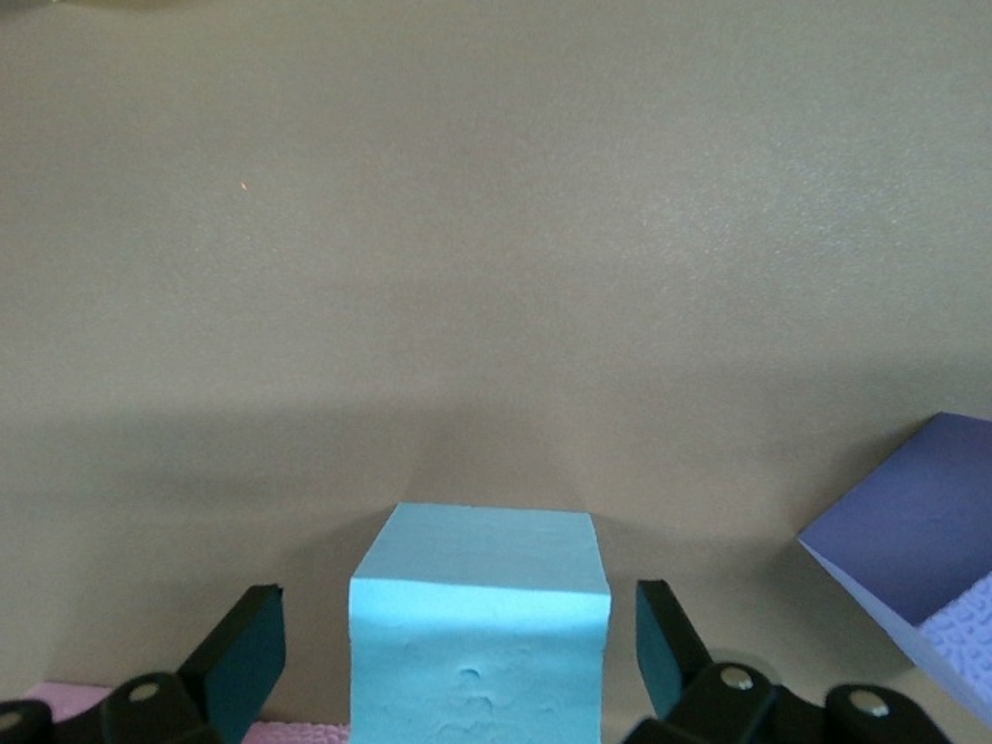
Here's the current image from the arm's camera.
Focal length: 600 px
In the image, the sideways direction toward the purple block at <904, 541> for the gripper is right.
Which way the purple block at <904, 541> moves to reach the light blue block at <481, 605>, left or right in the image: left.
